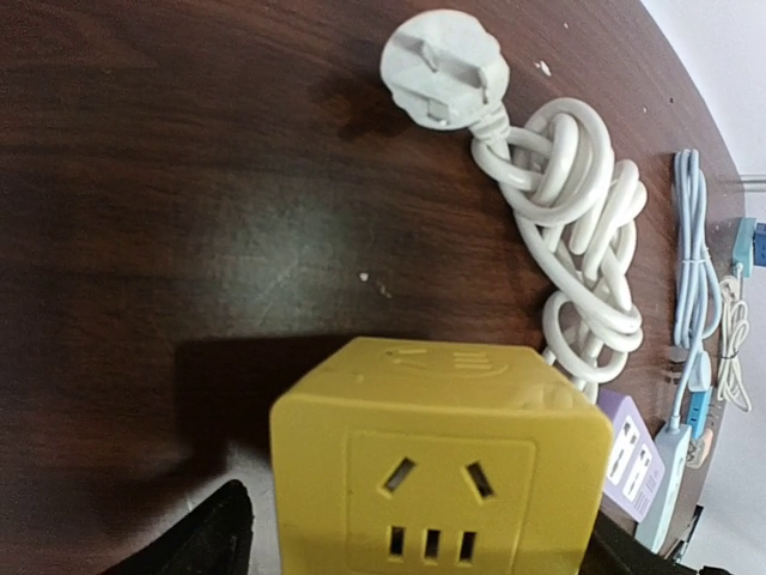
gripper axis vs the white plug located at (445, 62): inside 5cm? No.
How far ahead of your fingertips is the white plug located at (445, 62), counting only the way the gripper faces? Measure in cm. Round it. 5
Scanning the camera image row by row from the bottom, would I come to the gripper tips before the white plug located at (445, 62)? Yes.
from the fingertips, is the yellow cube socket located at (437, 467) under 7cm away Yes.
